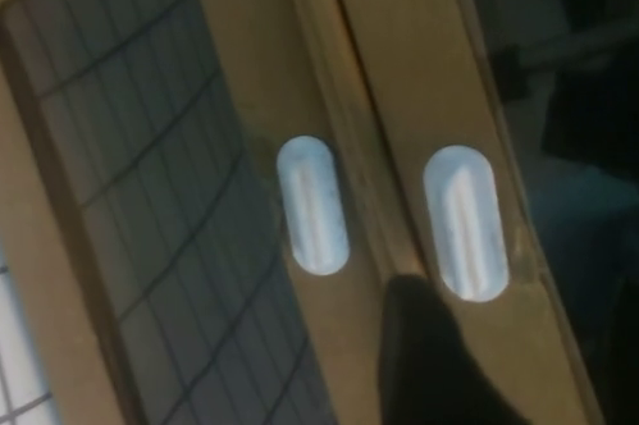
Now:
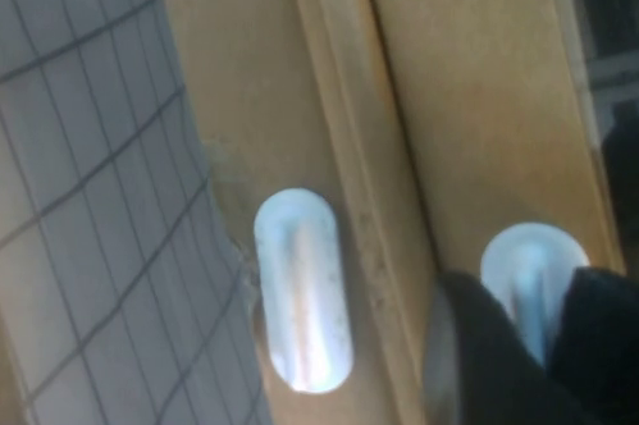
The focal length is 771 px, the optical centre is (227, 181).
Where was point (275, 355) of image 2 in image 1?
[296, 251]
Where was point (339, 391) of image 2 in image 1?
[341, 272]
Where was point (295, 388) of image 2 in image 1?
[310, 272]
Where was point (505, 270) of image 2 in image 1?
[439, 173]
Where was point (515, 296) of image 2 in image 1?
[446, 189]
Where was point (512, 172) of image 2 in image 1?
[442, 110]
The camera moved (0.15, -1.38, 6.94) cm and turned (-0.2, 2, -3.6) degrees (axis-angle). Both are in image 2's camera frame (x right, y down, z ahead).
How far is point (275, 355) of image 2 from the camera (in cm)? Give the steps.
Match in image 1: (296, 251)
Lens distortion: small
Without the rotation = (296, 251) rotated by (0.2, -2, 3.6) degrees = (265, 251)
Parallax in y = 251 - 355 = -104 px
Pixels from centre = 251 - 181 = 70 px
Depth = (focal length × move down - pixels from centre × move ahead) / parallax = (771 × (-1.38) - 70 × 6.94) / (-104) = (-1063.98 - 485.8) / (-104) = -1549.78 / (-104) = 14.9 cm
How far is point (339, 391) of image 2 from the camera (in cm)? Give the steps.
Match in image 1: (341, 272)
Lens distortion: small
Without the rotation = (341, 272) rotated by (0.2, -2, 3.6) degrees = (308, 275)
Parallax in y = 275 - 391 = -116 px
Pixels from centre = 275 - 181 = 94 px
Depth = (focal length × move down - pixels from centre × move ahead) / parallax = (771 × (-1.38) - 94 × 6.94) / (-116) = (-1063.98 - 652.36) / (-116) = -1716.34 / (-116) = 14.8 cm
